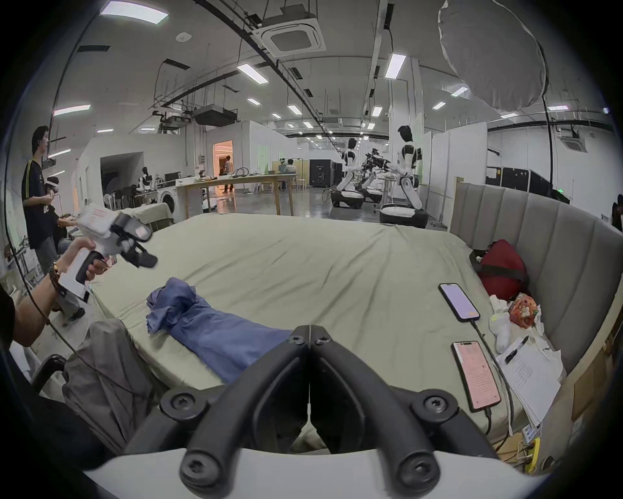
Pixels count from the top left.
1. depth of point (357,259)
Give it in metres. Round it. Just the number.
0.65
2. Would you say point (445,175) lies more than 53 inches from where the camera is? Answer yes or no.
Yes
